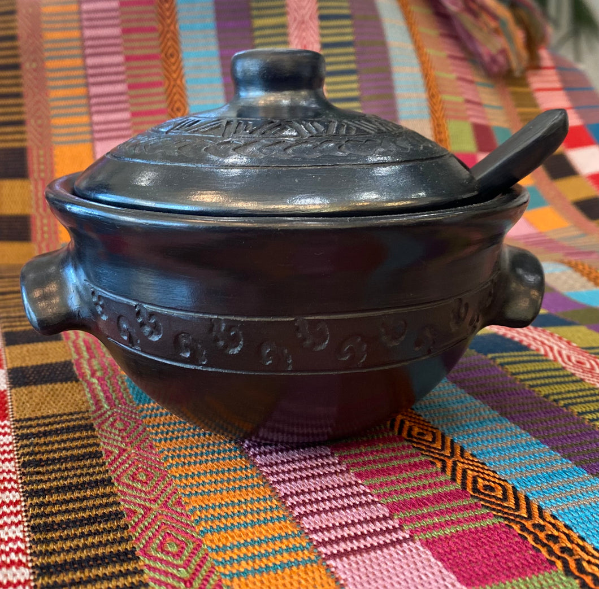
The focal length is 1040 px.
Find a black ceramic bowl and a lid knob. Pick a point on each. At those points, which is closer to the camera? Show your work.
Black ceramic bowl: at (290, 256), depth ≈ 28.1 cm
Lid knob: at (277, 70), depth ≈ 31.9 cm
Compare the depths: 28.1 < 31.9
Closer: black ceramic bowl
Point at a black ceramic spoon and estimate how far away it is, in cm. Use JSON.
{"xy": [520, 152], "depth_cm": 31.4}
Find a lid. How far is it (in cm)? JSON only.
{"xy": [278, 153], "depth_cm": 29.7}
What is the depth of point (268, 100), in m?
0.319
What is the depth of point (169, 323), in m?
0.300
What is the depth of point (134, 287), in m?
0.303
